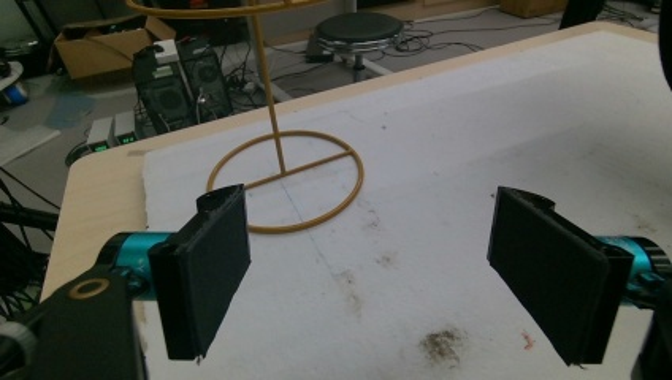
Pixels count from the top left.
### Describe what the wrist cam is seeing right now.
Two black gripper jaws with teal parts behind them are open over a table with a stained white covering. A tan stand with a round base sits toward the left of the table. Behind it is a cluttered floor with a cardboard box, a round stool, cables and dark electronics.

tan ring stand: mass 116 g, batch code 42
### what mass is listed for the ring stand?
116 g

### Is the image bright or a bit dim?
It's a bit dim, with soft, muted indoor lighting.

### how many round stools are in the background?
One

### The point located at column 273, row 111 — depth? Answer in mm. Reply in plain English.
The point located at column 273, row 111 appears at a camera distance of 309mm.

